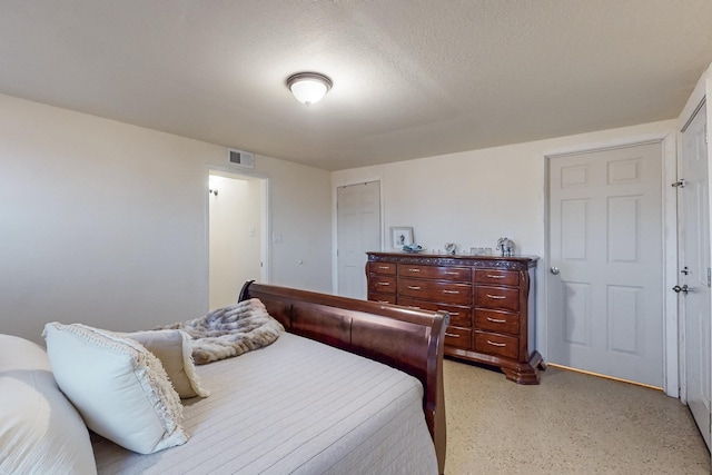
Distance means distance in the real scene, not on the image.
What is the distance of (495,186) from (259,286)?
2687 millimetres

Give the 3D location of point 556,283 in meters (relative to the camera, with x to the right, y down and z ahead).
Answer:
(2.04, 0.46, 3.30)

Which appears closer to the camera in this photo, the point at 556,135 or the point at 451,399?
the point at 451,399

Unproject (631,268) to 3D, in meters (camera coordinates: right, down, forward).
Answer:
(2.50, 0.28, 2.95)

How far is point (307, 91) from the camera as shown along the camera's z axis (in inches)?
80.0

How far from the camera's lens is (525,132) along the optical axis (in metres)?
3.09

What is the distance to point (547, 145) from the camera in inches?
129

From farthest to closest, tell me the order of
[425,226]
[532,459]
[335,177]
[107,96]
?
[335,177]
[425,226]
[107,96]
[532,459]

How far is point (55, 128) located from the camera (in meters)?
2.55

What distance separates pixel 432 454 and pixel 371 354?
0.53 meters

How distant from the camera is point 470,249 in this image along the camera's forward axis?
12.2ft

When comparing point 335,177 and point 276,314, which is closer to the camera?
point 276,314

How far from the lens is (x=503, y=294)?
301 centimetres

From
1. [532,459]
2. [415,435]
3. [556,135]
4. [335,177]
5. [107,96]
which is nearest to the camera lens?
[415,435]

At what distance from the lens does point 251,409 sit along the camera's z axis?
3.96 ft

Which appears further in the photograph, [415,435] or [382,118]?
[382,118]

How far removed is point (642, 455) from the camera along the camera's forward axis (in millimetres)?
1925

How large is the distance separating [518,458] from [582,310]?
74.8 inches

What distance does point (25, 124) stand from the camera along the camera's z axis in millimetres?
2422

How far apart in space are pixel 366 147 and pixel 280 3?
7.49 ft

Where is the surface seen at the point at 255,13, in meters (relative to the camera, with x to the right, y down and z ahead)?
(-0.46, -1.02, 1.48)

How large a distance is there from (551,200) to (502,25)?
2292mm

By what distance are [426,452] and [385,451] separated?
30 centimetres
